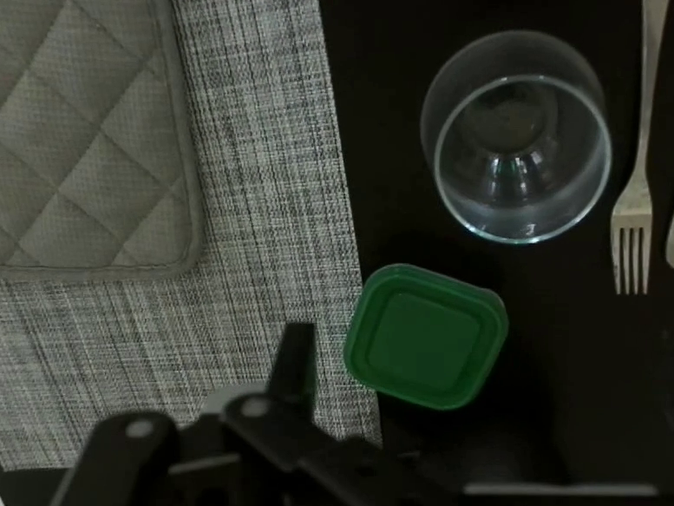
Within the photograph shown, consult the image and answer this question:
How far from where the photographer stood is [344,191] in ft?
1.294

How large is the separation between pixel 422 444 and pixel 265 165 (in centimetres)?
23.0

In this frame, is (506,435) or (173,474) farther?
(506,435)

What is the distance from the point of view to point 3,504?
0.580m

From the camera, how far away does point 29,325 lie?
48.4 cm

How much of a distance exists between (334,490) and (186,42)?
1.117 ft

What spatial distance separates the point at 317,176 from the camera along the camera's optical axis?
0.394 meters

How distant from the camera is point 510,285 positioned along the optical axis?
39.9 centimetres

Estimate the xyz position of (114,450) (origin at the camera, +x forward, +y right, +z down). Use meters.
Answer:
(0.102, -0.035, 0.031)

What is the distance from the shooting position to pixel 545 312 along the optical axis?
402 mm

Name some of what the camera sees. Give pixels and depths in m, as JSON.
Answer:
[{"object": "fork", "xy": [637, 199], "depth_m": 0.359}, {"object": "green-lidded container", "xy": [425, 337], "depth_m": 0.385}]

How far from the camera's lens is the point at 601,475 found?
448mm

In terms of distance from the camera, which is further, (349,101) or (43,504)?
(43,504)

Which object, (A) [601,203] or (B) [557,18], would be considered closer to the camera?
(B) [557,18]

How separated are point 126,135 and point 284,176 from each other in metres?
0.099

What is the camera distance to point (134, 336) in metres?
0.471

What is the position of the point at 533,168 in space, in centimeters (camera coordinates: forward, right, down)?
(35.7, 11.1, -4.7)

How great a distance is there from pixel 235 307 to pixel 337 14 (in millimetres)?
204
